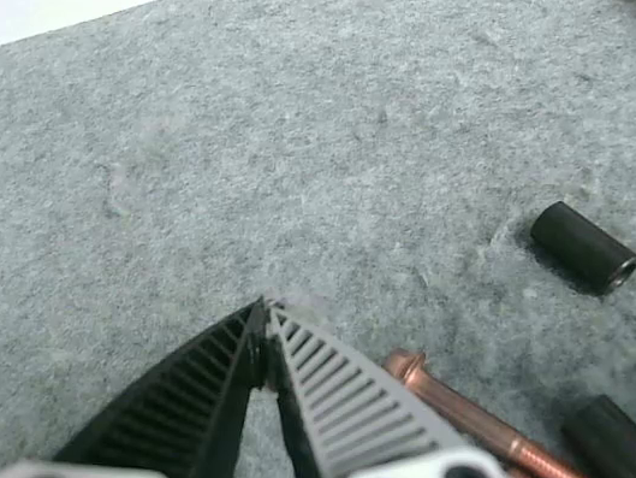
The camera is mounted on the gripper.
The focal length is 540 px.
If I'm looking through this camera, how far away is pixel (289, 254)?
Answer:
23.2 centimetres
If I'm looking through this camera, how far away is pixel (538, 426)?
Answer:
17.3 centimetres
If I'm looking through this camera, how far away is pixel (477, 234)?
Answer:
22.0 centimetres
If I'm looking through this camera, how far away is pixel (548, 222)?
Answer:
20.3 centimetres
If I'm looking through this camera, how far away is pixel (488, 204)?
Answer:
22.8 centimetres
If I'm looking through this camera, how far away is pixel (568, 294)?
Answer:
19.7 centimetres
